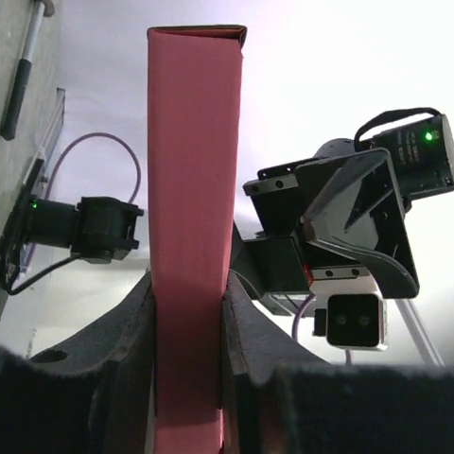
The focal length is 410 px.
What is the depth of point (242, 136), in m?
0.820
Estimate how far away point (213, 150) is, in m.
0.103
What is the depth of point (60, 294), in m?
1.473
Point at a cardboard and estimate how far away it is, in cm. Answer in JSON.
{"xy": [195, 52], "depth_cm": 9.7}
